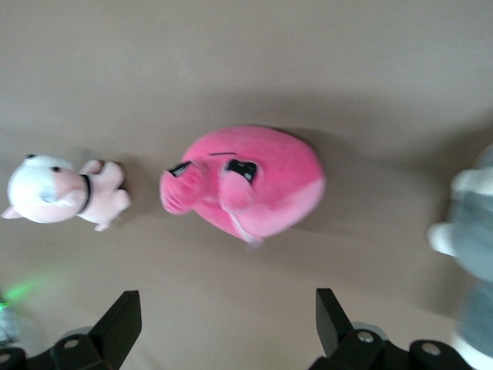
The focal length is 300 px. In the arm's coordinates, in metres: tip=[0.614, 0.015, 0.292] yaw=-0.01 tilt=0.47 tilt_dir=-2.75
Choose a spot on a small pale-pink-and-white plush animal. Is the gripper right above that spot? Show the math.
Small pale-pink-and-white plush animal: at (48, 193)
Spot straight below the gripper: (317, 185)
Error right in the picture ≈ -0.390 m
Error up in the picture ≈ -0.033 m
Picture right, in the arm's axes = (cos(yaw), sin(yaw)) = (cos(-0.01), sin(-0.01)) = (1.000, -0.010)
Picture up, in the arm's axes = (-sin(yaw), cos(yaw)) = (0.010, 1.000)
Move = error right × picture right + error up × picture up = -0.390 × (1.000, -0.010) + (-0.033) × (0.010, 1.000) = (-0.390, -0.029) m
Target = tip + move = (0.614, 0.015) + (-0.390, -0.029) = (0.224, -0.014) m
Distance to move = √((-0.390)² + (-0.029)²) = 0.391 m
Lined up (within 0.02 m)? 0.391 ≥ 0.02, so no
